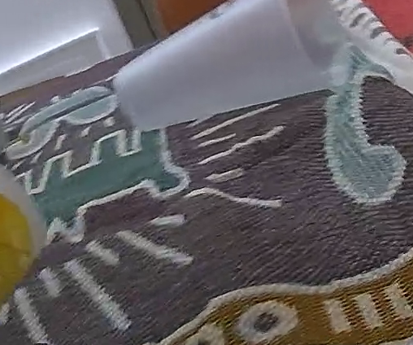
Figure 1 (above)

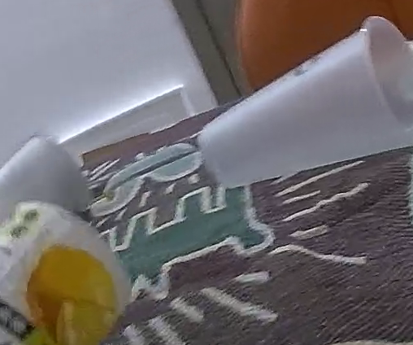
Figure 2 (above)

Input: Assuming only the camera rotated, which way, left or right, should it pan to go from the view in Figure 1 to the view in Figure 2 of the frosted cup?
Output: Left
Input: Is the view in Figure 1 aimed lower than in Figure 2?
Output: Yes
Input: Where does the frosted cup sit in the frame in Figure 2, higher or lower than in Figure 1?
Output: Lower
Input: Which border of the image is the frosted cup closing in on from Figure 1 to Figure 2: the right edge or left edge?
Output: Right edge
